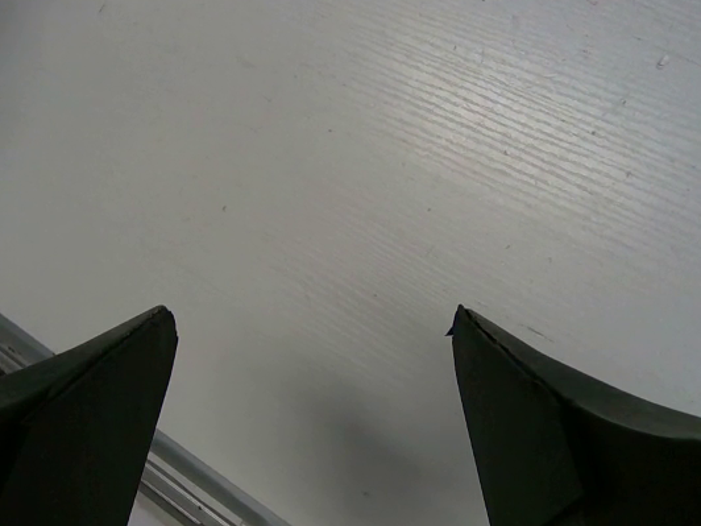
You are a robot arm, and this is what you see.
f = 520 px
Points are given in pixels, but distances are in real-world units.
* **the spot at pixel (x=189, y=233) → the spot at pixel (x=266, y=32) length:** 0.117 m
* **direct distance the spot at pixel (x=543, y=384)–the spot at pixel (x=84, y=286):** 0.291 m
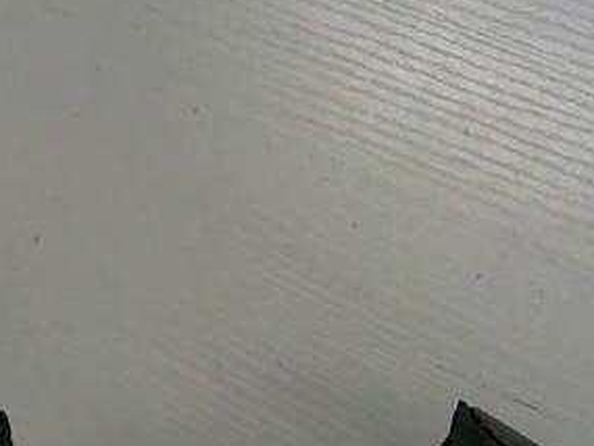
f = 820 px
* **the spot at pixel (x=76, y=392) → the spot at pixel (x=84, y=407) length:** 0.006 m
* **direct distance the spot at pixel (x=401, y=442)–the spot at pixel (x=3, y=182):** 0.163 m
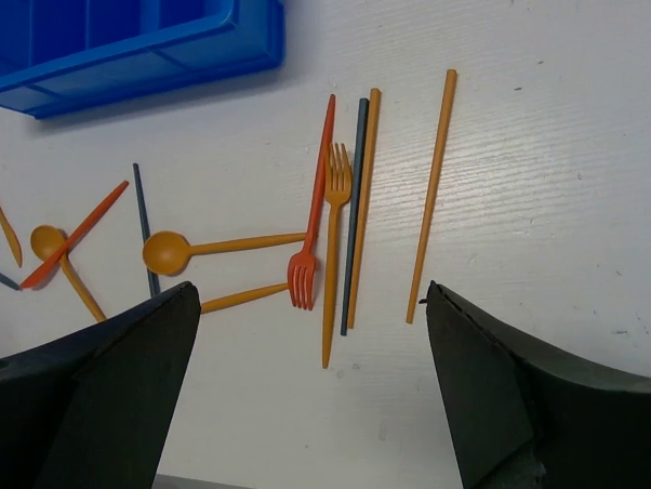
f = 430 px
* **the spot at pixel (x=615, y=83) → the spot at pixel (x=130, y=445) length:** 0.323 m
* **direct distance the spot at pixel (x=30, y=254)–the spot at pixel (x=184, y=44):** 0.337 m
